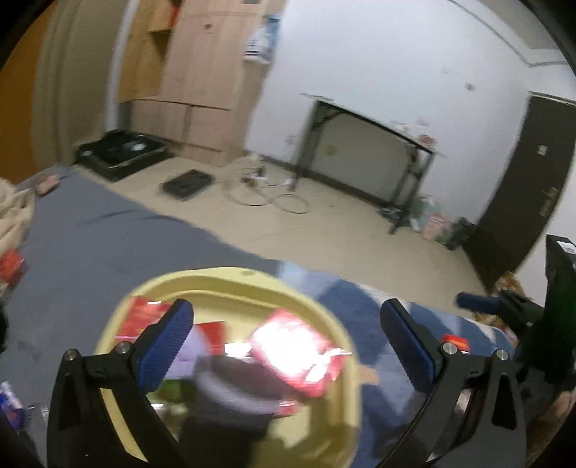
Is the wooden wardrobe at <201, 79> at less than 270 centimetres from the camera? Yes
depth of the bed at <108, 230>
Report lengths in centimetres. That's 28.6 centimetres.
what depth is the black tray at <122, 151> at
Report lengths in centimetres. Estimated at 114.9 centimetres.
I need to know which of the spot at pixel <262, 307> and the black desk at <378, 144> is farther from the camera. The black desk at <378, 144> is the farther one.
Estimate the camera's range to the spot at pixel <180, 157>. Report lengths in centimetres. Somewhere near 159.2 centimetres.
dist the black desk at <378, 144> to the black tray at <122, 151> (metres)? It's about 1.931 metres.
